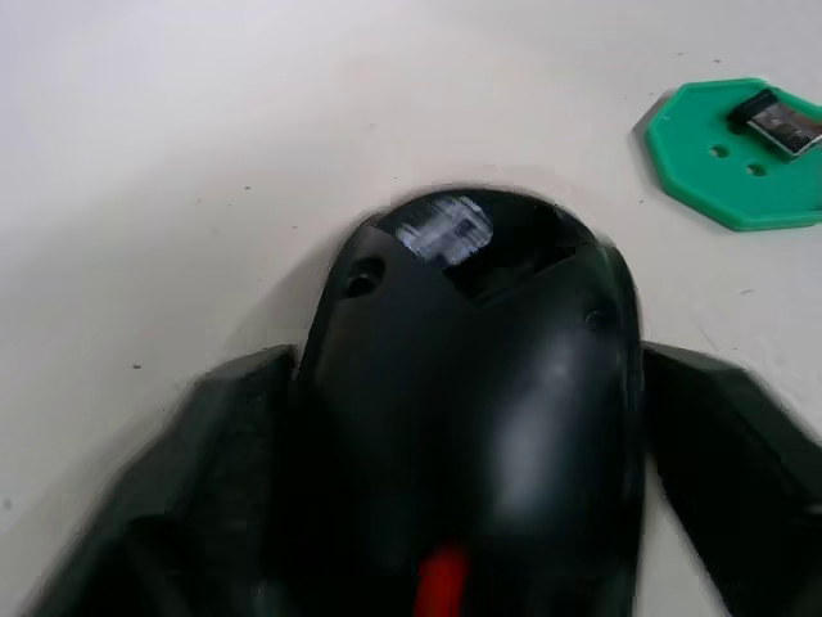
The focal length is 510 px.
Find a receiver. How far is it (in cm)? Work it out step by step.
Location: (776, 118)
Opposite edges: (742, 101), (811, 147)
Size in the image = sqrt((811 - 742)^2 + (147 - 101)^2) = 83 px
Physical size: about 2.0 cm
Distance = focal length * physical size / size in the image = 510 * 2.0 / 83 = 12.3 cm
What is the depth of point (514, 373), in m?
0.079
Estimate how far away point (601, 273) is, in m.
0.090
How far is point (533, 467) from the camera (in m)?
0.075
